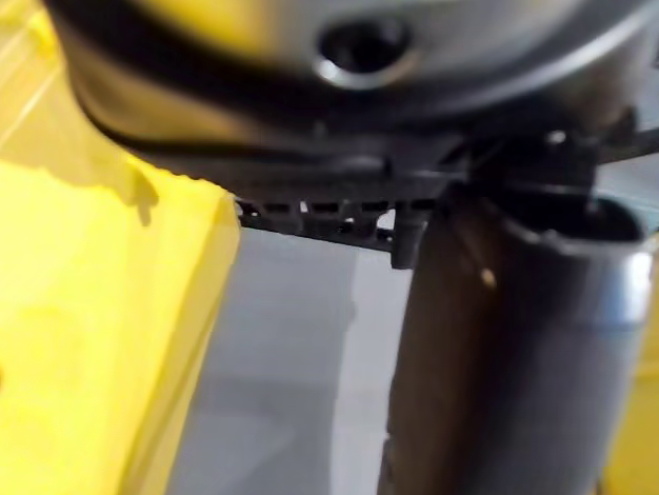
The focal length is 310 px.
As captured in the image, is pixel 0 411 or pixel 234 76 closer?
pixel 234 76

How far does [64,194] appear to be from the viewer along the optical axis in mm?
157

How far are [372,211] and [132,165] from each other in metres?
0.190

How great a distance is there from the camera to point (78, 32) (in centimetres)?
4.3

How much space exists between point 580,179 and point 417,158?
25 millimetres

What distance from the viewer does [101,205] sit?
0.186 metres

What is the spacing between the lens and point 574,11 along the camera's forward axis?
0.038 metres

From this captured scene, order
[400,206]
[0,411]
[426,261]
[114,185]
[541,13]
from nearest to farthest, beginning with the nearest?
[541,13]
[426,261]
[400,206]
[0,411]
[114,185]

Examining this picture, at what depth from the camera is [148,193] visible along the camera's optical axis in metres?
0.239

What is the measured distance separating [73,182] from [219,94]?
16.1cm

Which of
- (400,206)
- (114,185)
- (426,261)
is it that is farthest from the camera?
(114,185)

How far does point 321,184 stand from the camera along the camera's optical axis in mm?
62

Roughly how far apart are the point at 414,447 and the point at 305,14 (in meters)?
0.074

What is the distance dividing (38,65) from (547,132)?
0.586 ft

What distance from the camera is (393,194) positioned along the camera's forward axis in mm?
69

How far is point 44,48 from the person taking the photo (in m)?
0.132

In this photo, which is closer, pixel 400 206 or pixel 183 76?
pixel 183 76

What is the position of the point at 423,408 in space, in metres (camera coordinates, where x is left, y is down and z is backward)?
(-0.018, 0.030, -0.057)

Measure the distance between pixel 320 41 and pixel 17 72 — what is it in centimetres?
14.3

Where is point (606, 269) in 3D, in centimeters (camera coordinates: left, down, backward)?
(-3.5, 0.3, -3.9)

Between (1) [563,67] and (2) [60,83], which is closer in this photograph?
(1) [563,67]

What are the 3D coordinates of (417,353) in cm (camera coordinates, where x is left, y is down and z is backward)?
(-1.7, 2.1, -6.0)

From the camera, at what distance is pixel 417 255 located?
2.48 inches
